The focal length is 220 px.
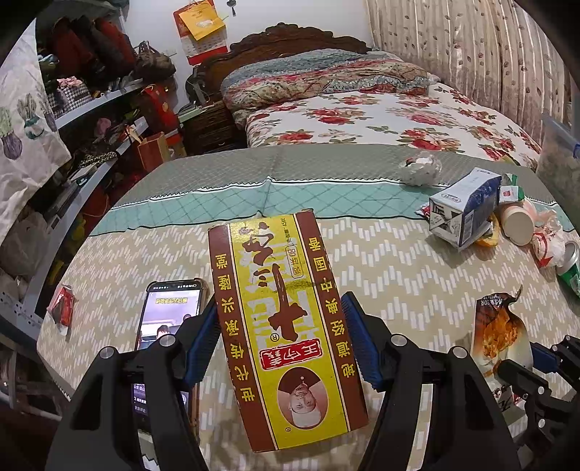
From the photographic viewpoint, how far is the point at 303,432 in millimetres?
76

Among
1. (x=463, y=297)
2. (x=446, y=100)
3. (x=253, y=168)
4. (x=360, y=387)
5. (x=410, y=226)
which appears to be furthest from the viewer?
(x=446, y=100)

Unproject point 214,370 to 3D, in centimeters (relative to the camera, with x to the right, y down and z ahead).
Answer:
(-5.8, 10.5, 15.6)

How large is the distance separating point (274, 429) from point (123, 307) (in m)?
0.238

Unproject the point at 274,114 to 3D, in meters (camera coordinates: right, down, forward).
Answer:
(-0.046, -0.606, 0.919)

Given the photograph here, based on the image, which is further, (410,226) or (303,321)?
(410,226)

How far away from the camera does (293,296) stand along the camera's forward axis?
103mm

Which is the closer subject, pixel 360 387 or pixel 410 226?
pixel 360 387

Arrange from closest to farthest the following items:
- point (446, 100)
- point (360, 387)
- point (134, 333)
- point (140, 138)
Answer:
point (360, 387) < point (134, 333) < point (446, 100) < point (140, 138)

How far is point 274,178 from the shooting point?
346 millimetres

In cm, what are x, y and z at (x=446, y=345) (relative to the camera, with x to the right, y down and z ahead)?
(13.9, 8.9, 13.9)

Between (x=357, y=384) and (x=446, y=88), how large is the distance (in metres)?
1.768

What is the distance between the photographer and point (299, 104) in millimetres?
992

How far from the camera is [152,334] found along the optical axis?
180mm

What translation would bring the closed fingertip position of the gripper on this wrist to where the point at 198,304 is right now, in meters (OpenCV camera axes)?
(-0.082, 0.024, 0.065)

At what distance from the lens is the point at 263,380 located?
0.284ft

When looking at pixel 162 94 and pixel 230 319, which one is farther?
pixel 162 94

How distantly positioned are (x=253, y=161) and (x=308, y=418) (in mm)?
417

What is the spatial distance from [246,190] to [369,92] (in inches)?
48.06

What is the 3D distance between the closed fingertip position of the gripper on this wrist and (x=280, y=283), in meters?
0.030

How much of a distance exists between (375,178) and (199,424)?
0.375 meters

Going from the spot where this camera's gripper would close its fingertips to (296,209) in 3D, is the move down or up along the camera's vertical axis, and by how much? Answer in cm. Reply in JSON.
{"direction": "up", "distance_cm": 7.7}

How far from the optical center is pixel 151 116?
1325 mm

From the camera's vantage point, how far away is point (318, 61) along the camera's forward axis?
54.05 inches

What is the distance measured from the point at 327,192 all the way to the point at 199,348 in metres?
0.267

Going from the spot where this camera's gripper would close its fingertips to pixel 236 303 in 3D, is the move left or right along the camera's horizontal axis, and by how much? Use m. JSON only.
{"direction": "left", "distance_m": 0.022}

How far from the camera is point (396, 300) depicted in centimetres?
17.9
